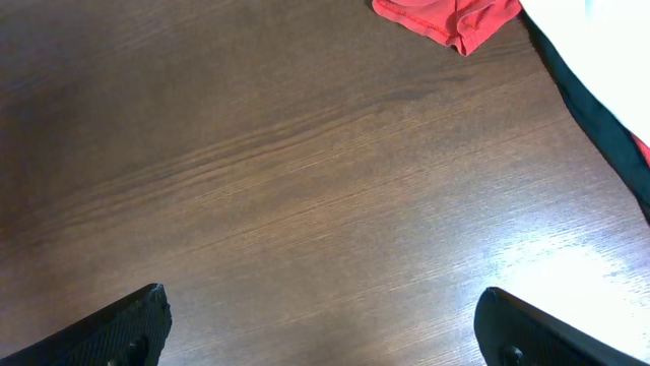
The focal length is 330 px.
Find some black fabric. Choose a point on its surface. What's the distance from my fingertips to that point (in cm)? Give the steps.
Where the fingertips would meet: pixel (321, 303), depth ≈ 9.5 cm
Black fabric: pixel (603, 128), depth ≈ 33.5 cm
Forward = object depth - fingertip depth = 33.5 - 9.5 = 24.0 cm
Right of the fingertips ≈ 28.9 cm
Down from the fingertips ≈ -8.9 cm
Distance = sqrt(forward^2 + right^2 + down^2) = sqrt(24.0^2 + 28.9^2 + (-8.9)^2) = 38.6 cm
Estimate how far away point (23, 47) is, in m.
0.39
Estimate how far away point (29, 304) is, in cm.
37.9
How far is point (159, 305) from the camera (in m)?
0.09
